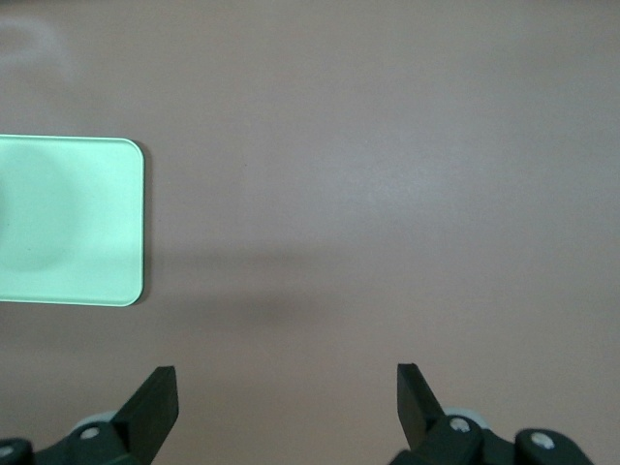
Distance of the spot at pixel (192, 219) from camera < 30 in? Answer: Yes.
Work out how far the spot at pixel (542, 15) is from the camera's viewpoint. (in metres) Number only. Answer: 0.55
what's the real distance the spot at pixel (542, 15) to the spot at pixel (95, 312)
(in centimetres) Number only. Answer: 83
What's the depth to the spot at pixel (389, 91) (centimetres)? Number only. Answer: 57
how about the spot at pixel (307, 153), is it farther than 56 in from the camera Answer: No.
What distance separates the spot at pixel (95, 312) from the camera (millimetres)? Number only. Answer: 608
